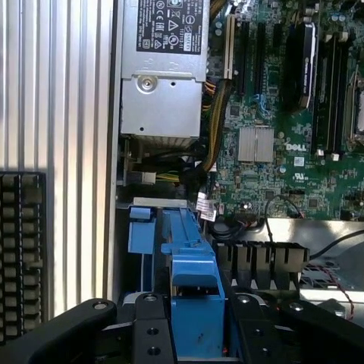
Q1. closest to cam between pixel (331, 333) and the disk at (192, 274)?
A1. pixel (331, 333)

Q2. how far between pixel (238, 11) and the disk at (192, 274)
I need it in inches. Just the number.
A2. 14.6

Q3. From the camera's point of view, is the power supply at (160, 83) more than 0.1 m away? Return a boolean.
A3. true

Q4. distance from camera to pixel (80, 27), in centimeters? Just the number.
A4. 39.4

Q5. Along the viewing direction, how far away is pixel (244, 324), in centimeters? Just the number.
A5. 9.3

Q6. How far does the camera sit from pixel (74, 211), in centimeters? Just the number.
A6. 40.4

